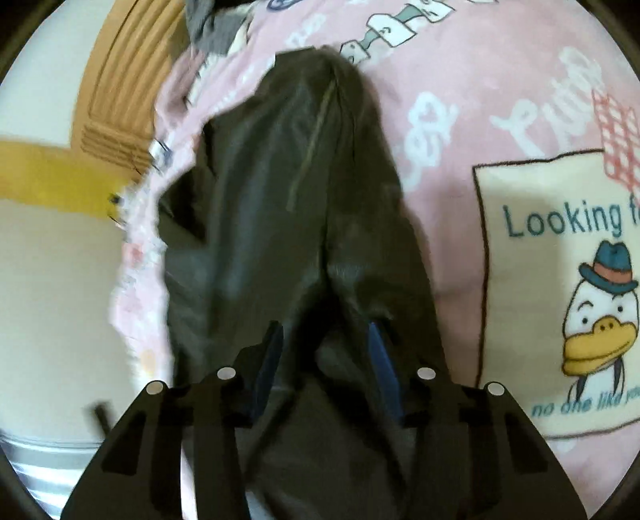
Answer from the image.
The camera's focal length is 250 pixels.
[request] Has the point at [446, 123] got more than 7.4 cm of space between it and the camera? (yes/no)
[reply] yes
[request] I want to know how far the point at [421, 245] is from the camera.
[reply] 15.4 cm
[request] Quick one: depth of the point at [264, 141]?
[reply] 21.7 cm
